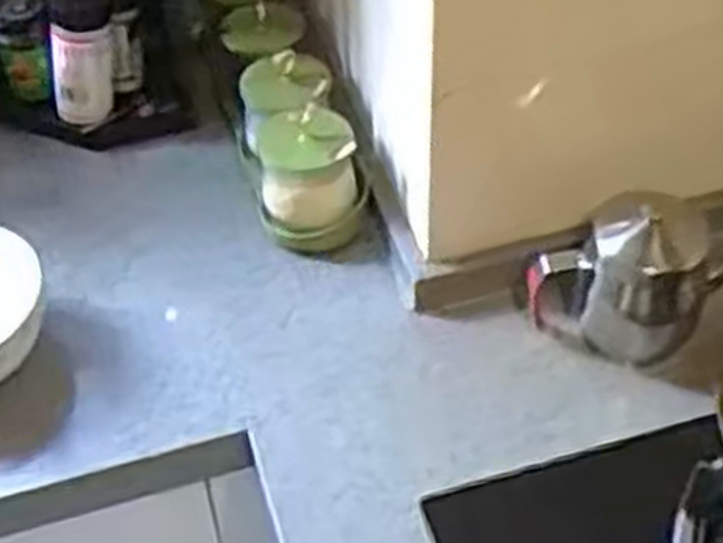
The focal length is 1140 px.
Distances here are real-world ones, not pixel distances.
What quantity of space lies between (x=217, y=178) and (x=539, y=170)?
0.288 m

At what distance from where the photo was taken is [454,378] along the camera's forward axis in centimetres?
89.2

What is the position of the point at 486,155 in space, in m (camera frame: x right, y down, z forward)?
(0.108, -0.100, 0.982)

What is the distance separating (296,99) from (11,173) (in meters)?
0.289

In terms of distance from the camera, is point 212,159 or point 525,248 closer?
point 525,248

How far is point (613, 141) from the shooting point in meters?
0.967

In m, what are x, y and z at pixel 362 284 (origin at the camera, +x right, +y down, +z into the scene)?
(0.000, 0.011, 0.956)

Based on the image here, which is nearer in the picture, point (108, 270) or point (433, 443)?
point (433, 443)

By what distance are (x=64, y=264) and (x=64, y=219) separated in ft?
0.188

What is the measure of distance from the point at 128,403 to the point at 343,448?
0.560 ft

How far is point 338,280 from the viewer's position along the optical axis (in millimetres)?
959

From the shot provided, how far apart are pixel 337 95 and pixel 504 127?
5.82 inches

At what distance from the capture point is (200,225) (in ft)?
3.272

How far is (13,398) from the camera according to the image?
904 mm

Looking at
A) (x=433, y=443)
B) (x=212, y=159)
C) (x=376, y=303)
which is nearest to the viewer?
(x=433, y=443)

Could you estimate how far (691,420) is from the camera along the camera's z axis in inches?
33.42

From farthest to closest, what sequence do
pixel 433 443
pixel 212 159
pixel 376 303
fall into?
pixel 212 159 > pixel 376 303 > pixel 433 443

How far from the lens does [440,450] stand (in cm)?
84.6

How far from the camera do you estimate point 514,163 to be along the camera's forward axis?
984mm

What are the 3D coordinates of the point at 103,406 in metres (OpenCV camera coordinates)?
(-0.199, 0.104, 0.881)

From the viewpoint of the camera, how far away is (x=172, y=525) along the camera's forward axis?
0.897 metres

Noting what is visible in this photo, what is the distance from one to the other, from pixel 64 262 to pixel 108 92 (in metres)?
0.172
